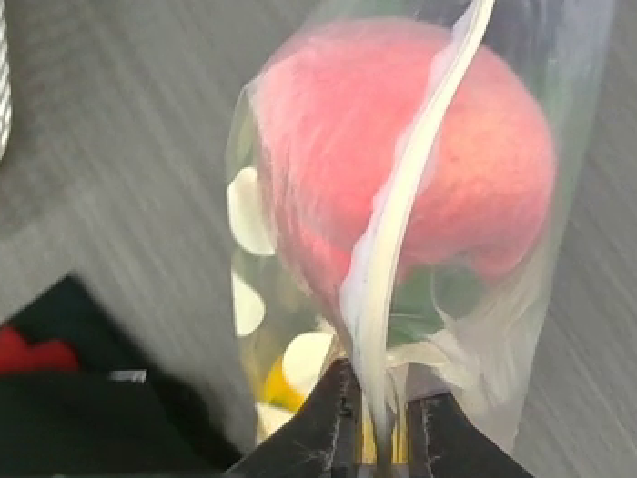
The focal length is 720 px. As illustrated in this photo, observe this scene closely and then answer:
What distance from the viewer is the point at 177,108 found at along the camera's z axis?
0.38 meters

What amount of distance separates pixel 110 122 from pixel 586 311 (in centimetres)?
26.3

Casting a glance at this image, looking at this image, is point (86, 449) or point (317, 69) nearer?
point (317, 69)

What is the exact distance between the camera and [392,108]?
149 millimetres

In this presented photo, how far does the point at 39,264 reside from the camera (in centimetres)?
36.0

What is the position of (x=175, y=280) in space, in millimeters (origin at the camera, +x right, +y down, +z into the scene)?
(-69, 21, 359)

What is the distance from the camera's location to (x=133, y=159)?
14.70 inches

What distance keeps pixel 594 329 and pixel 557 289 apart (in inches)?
1.11

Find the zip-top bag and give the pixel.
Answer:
[581, 79]

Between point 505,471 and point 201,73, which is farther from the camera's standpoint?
point 201,73

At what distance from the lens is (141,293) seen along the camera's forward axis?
35.7cm

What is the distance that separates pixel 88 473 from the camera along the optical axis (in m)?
0.24

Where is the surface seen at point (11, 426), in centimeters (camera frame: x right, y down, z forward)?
(-10.2, 6.3, 24.7)

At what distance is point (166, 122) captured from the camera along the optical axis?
378mm

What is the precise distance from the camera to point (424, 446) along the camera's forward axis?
9.5 centimetres

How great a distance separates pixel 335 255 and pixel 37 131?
27.5 centimetres

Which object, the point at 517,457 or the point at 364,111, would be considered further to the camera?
the point at 517,457

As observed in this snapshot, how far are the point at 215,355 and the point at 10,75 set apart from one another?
175 mm

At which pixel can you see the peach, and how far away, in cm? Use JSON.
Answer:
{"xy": [328, 135], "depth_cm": 15.2}
